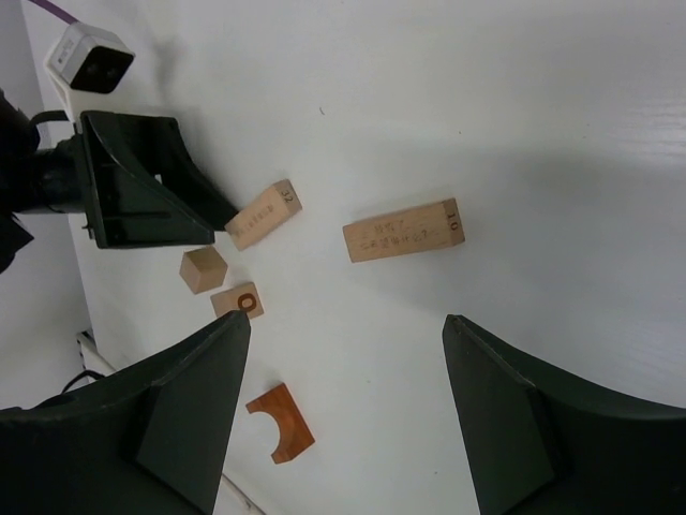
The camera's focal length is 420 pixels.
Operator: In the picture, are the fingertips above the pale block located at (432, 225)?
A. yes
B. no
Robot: B. no
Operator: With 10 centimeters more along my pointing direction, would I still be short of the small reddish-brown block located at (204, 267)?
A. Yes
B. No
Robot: A. Yes
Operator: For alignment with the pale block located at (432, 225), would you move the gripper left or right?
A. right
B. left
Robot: A. right
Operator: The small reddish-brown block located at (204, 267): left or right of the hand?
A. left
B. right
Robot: A. left
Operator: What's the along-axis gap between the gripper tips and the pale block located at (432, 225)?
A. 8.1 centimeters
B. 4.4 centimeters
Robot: A. 8.1 centimeters
